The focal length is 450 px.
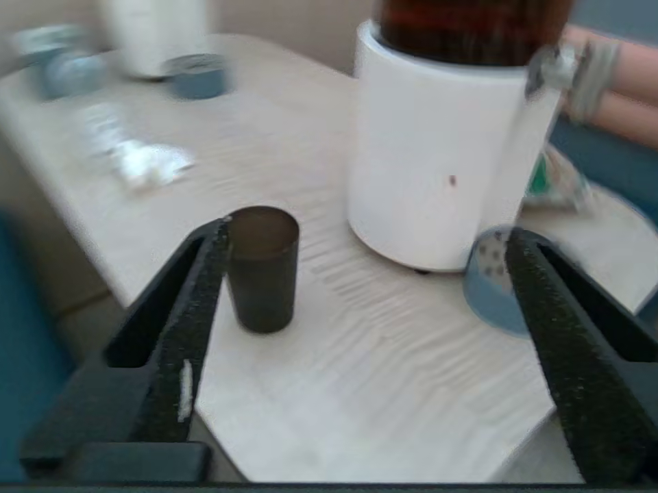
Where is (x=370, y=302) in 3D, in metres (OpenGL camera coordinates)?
(0.048, -0.065, -0.520)

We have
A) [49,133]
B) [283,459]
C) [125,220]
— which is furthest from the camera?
[49,133]

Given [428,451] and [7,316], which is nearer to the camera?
[428,451]

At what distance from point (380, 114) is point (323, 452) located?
1.101 ft

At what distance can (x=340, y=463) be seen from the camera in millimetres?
376

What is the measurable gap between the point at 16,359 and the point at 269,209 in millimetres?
640

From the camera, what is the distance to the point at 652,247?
62.5 cm

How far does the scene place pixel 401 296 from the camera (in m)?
0.529

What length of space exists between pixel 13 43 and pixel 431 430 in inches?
47.31

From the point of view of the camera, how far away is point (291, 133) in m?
0.839

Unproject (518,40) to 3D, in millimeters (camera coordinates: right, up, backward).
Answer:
(167, 182, -395)

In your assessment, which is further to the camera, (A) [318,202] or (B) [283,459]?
(A) [318,202]

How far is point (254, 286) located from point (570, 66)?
0.344 meters

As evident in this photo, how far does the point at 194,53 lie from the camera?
990mm

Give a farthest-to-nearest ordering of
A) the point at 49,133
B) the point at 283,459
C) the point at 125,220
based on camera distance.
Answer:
the point at 49,133 → the point at 125,220 → the point at 283,459

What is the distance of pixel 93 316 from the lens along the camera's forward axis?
1471 millimetres

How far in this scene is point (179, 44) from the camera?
0.962m

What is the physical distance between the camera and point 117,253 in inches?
22.51

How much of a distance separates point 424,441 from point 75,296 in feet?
4.632

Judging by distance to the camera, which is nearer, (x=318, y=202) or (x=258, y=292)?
(x=258, y=292)

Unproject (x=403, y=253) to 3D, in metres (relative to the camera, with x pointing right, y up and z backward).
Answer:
(0.089, -0.008, -0.540)

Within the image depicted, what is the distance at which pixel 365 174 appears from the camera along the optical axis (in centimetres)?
53.4

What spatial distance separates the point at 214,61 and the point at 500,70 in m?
0.738
